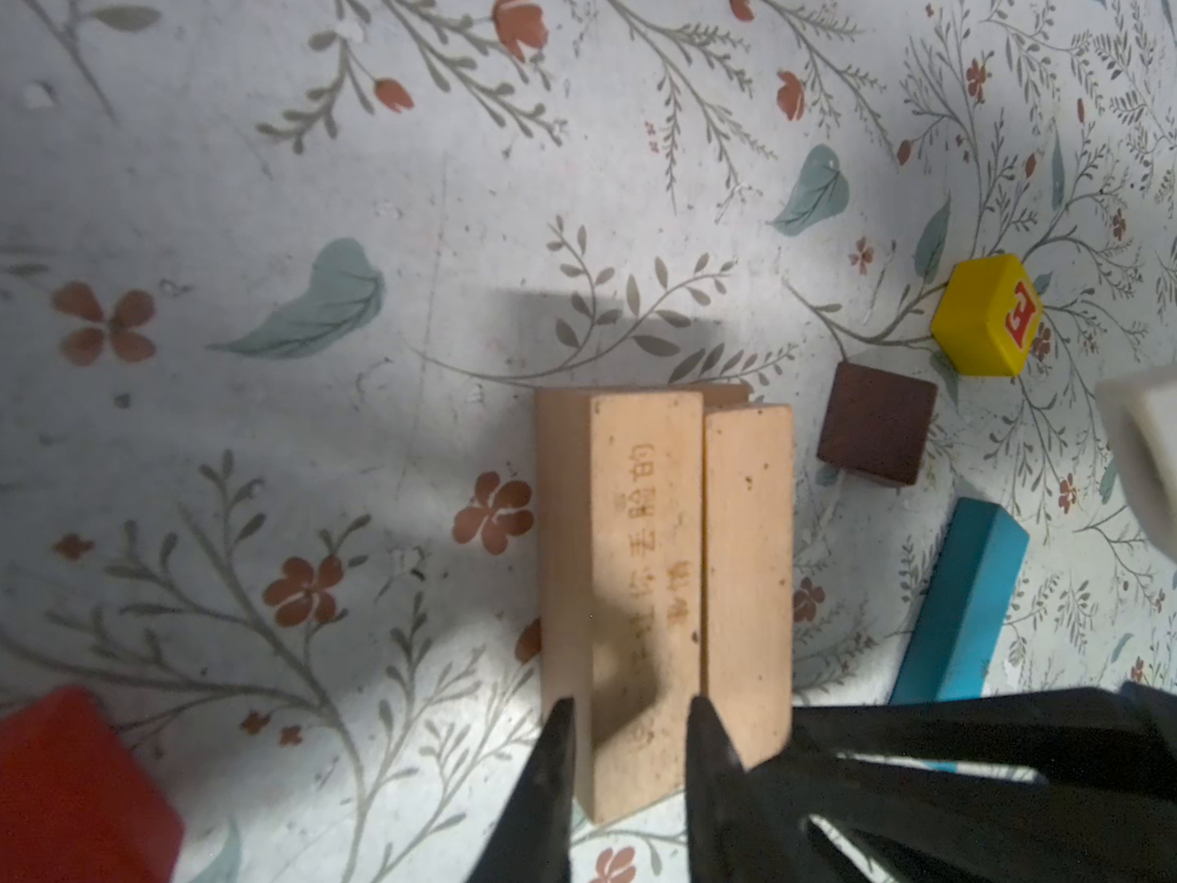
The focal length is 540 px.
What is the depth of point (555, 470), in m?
0.109
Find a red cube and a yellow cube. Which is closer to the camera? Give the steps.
Red cube: pixel (36, 816), depth ≈ 7.0 cm
Yellow cube: pixel (988, 311), depth ≈ 17.5 cm
Comparison: 7.0 < 17.5
Closer: red cube
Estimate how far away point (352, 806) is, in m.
0.104
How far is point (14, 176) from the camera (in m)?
0.075
